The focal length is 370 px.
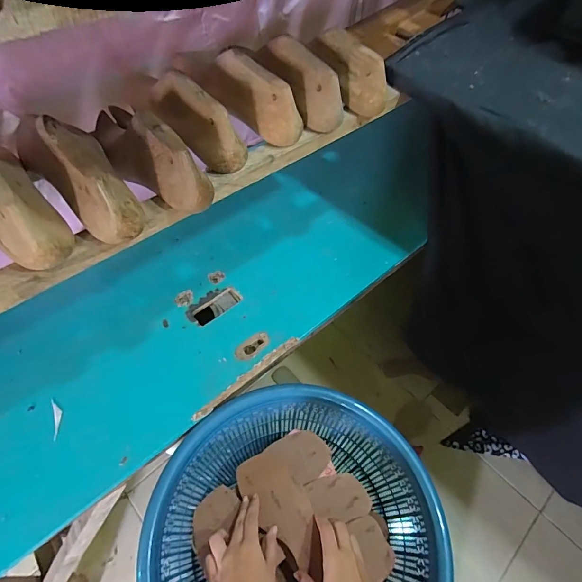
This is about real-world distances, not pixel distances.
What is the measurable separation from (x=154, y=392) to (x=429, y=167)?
23.63 inches

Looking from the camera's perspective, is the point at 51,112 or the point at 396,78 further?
the point at 396,78

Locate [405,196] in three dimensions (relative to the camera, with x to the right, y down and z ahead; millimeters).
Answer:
(224, -184, 721)

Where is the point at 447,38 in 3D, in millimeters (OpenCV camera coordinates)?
(252, -406, 593)

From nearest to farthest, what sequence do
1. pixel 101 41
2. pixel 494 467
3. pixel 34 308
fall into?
pixel 101 41, pixel 34 308, pixel 494 467

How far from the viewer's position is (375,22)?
60.9 centimetres

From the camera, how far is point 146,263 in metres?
0.674

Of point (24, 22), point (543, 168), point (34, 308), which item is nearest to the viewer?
point (24, 22)

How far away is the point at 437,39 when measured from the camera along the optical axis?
589 mm

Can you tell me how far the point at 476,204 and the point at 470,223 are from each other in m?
0.048

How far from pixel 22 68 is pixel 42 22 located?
10.40 inches

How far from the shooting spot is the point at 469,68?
0.560 metres

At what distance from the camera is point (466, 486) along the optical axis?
1.031 m

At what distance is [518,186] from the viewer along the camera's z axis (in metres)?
0.577

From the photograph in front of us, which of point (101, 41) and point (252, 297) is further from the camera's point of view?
point (252, 297)

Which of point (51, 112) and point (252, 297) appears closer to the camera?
point (51, 112)

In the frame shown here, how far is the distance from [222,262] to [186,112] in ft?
0.968

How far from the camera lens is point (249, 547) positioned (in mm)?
475

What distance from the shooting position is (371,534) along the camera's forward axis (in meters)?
0.549

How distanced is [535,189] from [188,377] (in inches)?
23.64

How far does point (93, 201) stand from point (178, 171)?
0.086 meters

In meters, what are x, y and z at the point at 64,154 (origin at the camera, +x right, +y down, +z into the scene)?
(-0.213, -0.128, 0.347)

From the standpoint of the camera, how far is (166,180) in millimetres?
391
